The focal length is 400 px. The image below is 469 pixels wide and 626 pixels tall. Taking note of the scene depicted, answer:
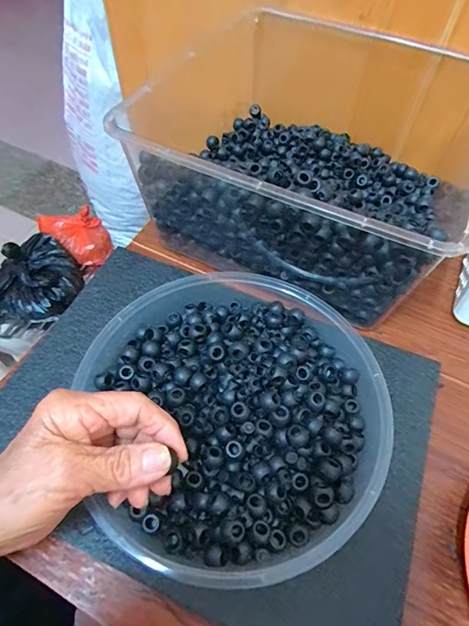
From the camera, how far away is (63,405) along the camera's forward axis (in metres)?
0.217

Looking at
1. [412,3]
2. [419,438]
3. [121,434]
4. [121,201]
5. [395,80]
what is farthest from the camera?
[121,201]

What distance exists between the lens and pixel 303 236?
1.035ft

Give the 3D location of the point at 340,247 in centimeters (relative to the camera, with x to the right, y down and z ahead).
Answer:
(8.2, -5.0, 31.0)

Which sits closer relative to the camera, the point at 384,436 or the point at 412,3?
the point at 384,436

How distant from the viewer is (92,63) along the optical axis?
0.782 meters

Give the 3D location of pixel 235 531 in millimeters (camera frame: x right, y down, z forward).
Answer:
(1, 139, 255)

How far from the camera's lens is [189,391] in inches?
12.68

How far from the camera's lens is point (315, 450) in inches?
11.45

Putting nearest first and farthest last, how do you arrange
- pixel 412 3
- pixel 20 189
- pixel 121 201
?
pixel 412 3
pixel 121 201
pixel 20 189

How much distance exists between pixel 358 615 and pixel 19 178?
1.522 metres

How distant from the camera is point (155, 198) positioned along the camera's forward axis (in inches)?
14.84

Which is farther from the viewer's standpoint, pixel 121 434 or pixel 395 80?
pixel 395 80

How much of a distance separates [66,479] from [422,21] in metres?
0.525

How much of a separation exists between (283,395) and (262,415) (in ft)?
0.072

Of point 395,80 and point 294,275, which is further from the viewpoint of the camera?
point 395,80

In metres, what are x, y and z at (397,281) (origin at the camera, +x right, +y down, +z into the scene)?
(0.127, -0.025, 0.312)

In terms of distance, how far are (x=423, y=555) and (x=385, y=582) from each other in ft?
0.136

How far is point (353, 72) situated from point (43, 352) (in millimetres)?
469

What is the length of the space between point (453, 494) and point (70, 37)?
97.2cm

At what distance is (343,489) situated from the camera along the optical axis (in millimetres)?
280

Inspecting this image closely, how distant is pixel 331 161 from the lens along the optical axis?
0.478 metres

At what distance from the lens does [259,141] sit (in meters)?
0.502
